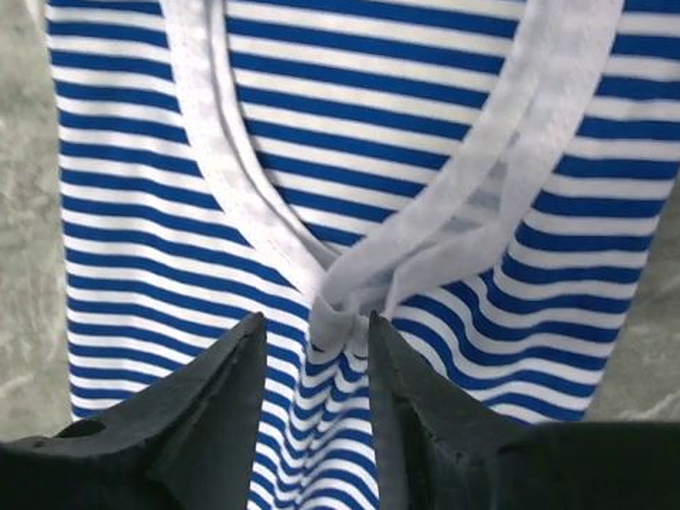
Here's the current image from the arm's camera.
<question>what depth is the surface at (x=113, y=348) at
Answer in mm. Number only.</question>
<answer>209</answer>
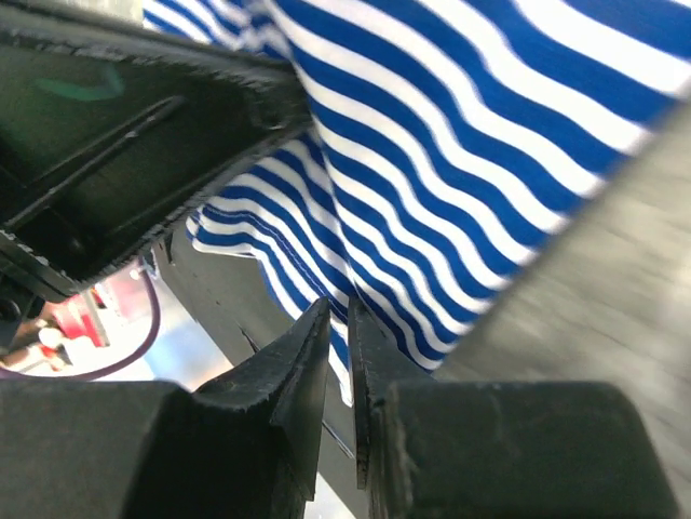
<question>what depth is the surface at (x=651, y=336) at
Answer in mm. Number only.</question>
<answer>79</answer>
